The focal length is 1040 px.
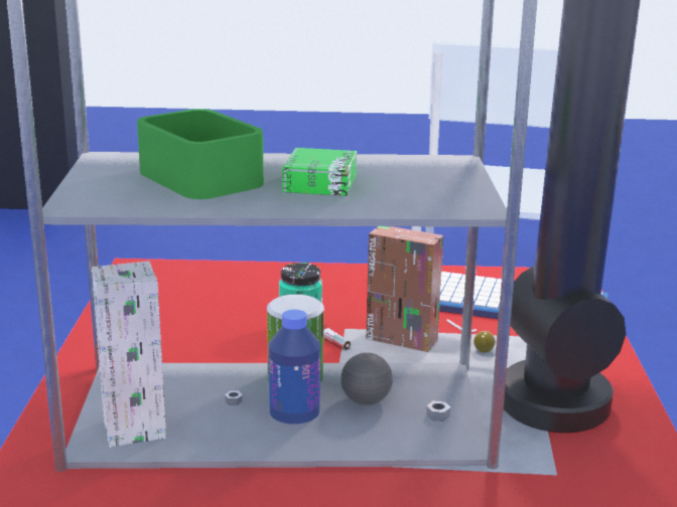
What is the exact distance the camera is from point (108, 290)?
1.156 meters

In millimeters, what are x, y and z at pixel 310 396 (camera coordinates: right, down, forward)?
(-34, 177, 1275)

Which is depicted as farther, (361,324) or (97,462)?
(361,324)

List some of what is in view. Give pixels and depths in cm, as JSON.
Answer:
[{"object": "bin", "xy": [200, 160], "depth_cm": 112.9}, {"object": "battery", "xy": [336, 339], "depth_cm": 149.1}, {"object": "box", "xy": [129, 352], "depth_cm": 119.1}, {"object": "nut", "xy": [438, 410], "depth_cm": 128.7}]

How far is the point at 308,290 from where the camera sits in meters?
1.489

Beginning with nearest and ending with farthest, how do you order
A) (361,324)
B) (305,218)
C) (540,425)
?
(305,218) < (540,425) < (361,324)

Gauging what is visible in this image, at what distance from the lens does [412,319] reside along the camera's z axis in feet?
4.837

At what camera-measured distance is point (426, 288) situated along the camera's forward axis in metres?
1.448

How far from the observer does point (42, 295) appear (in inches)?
43.74

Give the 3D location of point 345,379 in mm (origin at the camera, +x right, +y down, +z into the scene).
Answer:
(8, 159, 1303)

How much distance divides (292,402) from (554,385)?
32.8 centimetres

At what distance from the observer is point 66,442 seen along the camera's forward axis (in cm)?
125.3

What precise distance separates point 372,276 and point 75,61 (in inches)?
19.76

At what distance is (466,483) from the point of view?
3.875 ft

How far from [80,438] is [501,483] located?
0.501m

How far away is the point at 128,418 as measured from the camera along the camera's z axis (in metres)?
1.221

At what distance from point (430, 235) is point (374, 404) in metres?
0.266

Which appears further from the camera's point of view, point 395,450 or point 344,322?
point 344,322
